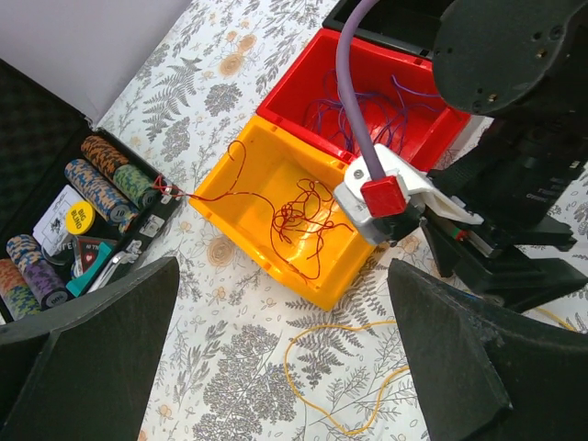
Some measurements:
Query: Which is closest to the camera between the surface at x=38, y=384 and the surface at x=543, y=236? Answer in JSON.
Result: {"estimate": "surface at x=38, y=384"}
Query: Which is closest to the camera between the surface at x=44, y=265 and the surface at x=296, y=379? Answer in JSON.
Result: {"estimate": "surface at x=296, y=379"}
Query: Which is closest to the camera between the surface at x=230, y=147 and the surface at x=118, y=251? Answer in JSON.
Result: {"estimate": "surface at x=230, y=147"}
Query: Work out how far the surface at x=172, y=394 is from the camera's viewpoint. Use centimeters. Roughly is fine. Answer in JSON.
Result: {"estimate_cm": 41}
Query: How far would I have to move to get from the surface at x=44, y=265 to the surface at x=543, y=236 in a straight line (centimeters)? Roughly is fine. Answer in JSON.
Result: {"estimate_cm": 58}
